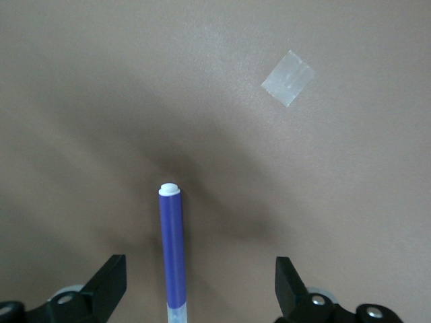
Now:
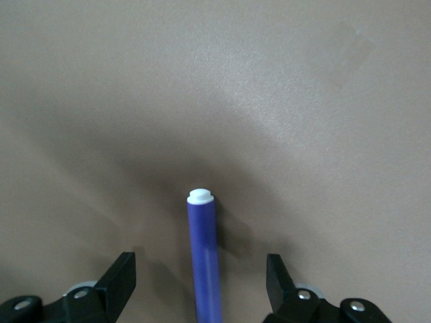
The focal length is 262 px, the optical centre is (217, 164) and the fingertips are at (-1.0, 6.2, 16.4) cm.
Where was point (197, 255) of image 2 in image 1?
[166, 242]
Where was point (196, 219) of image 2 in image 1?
[166, 209]
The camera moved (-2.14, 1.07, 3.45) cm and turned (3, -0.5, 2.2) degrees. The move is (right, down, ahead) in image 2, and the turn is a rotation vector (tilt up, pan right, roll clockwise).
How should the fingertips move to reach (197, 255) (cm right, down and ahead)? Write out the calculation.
Same point in image 1: (166, 242)
Lens distortion: small
With the camera's turn undone = (166, 242) rotated by (-3, 0.5, -2.2) degrees = (171, 259)
Parallax in x = 171 - 197 = -26 px
Pixels from centre = 171 - 217 = -46 px
Depth = (focal length * move right - pixels from centre * move ahead) / parallax = (262 * (-2.14) - (-46) * 3.45) / (-26) = (-560.68 - (-158.7)) / (-26) = -401.98 / (-26) = 15.5 cm
Right of the camera = (x - centre x) * depth / focal length = (197 - 217) * 15.5 / 262 = -1.2 cm
Down from the camera = (y - centre y) * depth / focal length = (255 - 164) * 15.5 / 262 = 5.4 cm
From the fingertips = (right, down, depth) - fingertips = (-1.2, 5.4, 15.5) - (-1.0, 6.2, 16.4) = (-0.2, -0.8, -0.9) cm
Between the fingers? yes
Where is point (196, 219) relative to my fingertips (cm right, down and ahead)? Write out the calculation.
Same point in image 1: (166, 209)
Lens distortion: small
With the camera's turn undone = (166, 209) rotated by (-3, 0.5, -2.2) degrees = (170, 225)
Parallax in x = 170 - 196 = -26 px
Pixels from centre = 170 - 217 = -47 px
Depth = (focal length * move right - pixels from centre * move ahead) / parallax = (262 * (-2.14) - (-47) * 3.45) / (-26) = (-560.68 - (-162.15)) / (-26) = -398.53 / (-26) = 15.3 cm
Right of the camera = (x - centre x) * depth / focal length = (196 - 217) * 15.3 / 262 = -1.2 cm
Down from the camera = (y - centre y) * depth / focal length = (219 - 164) * 15.3 / 262 = 3.2 cm
From the fingertips = (right, down, depth) - fingertips = (-1.2, 3.2, 15.3) - (-1.0, 6.2, 16.4) = (-0.2, -3.0, -1.1) cm
Between the fingers? no
